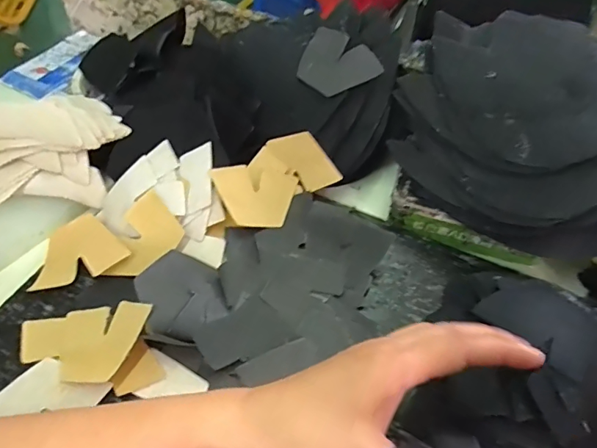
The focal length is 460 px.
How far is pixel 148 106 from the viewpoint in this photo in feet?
1.490

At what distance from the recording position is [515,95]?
388mm

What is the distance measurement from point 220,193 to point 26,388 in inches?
8.12

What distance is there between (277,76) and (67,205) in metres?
0.237

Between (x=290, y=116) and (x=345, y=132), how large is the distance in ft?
0.180

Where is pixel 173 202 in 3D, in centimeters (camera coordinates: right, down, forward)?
(-10.9, -1.9, 40.2)

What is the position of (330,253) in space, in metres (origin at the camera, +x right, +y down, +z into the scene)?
(0.028, 0.025, 0.394)

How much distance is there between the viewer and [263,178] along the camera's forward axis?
0.428 m

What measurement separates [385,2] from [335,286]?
1.627 m

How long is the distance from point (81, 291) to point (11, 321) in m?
0.054

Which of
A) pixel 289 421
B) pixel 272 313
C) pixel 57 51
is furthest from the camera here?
pixel 57 51

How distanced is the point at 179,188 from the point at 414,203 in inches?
8.34

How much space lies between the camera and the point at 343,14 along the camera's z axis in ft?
1.467

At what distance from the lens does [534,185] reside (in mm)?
366

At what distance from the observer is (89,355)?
33.1 cm

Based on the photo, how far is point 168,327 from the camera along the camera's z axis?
0.329m

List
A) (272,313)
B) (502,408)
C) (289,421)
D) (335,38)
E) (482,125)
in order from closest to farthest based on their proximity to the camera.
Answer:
(289,421) → (502,408) → (272,313) → (482,125) → (335,38)

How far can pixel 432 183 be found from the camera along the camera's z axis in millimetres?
403

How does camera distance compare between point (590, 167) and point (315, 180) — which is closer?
point (590, 167)

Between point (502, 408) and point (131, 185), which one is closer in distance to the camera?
point (502, 408)

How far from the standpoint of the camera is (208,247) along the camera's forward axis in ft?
1.287

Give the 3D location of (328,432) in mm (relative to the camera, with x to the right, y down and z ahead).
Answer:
(14, 96, 210)

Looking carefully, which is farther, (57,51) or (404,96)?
(57,51)
